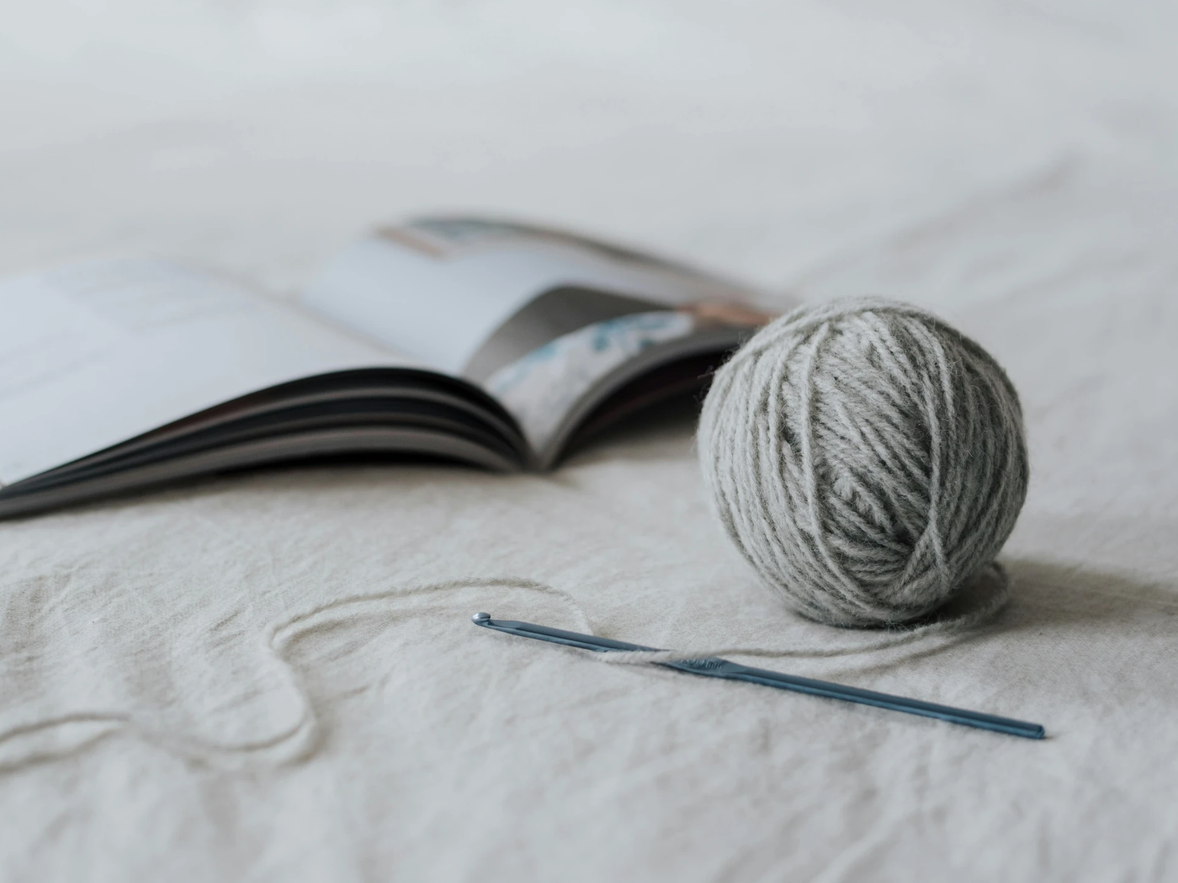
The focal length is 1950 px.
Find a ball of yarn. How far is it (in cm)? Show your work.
Pixel: (864, 460)
Edge pixels: (756, 335), (968, 581)
Size in the image = sqrt((968 - 756)^2 + (581 - 335)^2) = 325 px
True size: about 8.0 cm
Distance = focal length * true size / size in the image = 1950 * 8.0 / 325 = 48.0 cm
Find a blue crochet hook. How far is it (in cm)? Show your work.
Pixel: (769, 677)
Edge pixels: (474, 620), (1043, 733)
Size in the image = sqrt((1043 - 474)^2 + (733 - 620)^2) = 580 px
True size: about 13.7 cm
Distance = focal length * true size / size in the image = 1950 * 13.7 / 580 = 46.1 cm
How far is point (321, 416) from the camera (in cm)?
59.9
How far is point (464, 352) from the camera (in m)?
0.680
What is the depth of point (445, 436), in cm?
61.3
